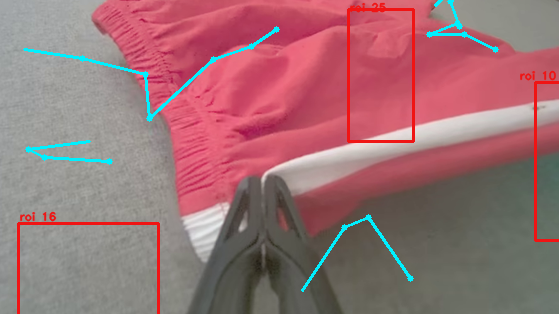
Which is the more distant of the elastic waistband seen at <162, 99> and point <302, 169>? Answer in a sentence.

Of the two, the elastic waistband seen at <162, 99> and point <302, 169>, the farther is the elastic waistband seen at <162, 99>.

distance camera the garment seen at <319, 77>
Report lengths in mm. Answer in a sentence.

Measured from the camera, the garment seen at <319, 77> is 179 mm away.

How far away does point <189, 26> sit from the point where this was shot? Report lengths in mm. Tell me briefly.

Point <189, 26> sits 194 mm from the camera.

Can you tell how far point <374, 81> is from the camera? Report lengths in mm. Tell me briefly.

The depth of point <374, 81> is 204 mm.

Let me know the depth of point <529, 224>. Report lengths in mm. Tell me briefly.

Looking through the camera, point <529, 224> is about 194 mm away.

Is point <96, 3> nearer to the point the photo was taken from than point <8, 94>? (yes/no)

no

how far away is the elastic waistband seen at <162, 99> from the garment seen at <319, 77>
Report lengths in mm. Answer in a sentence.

The estimated distance from the elastic waistband seen at <162, 99> to the garment seen at <319, 77> is 80 mm.

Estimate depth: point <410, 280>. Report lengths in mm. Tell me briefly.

The scene depth at point <410, 280> is 159 mm.

